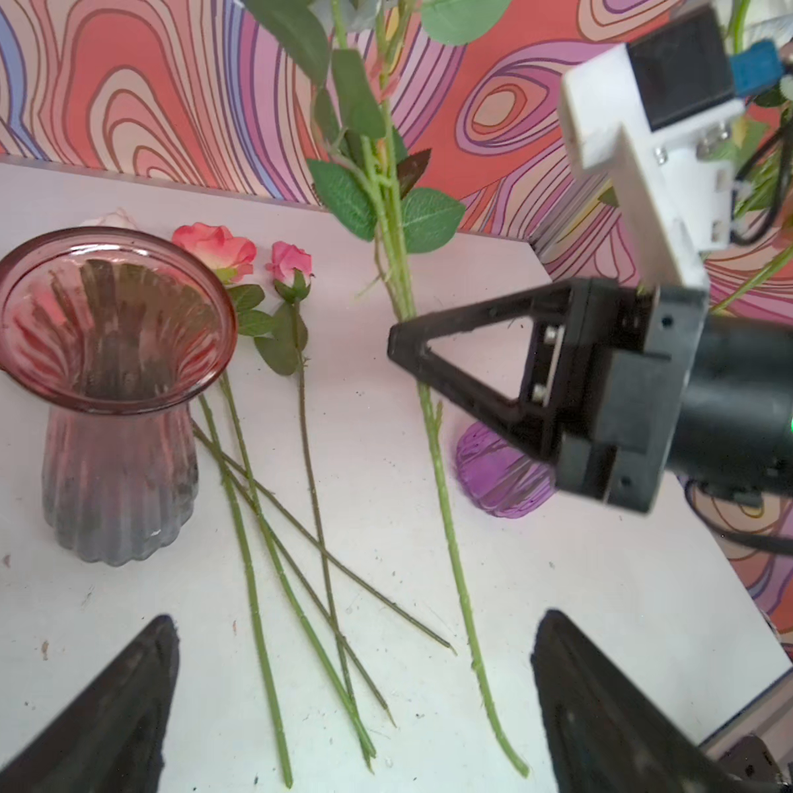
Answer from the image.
<question>After rotating the image 180 degrees, is the stem at (250, 573) on the right or left of the purple vase at (505, 480)?</question>
<answer>right</answer>
<question>Which side of centre, right or left, is the only one the stem at (250, 573) is absent from?</question>
<answer>right</answer>
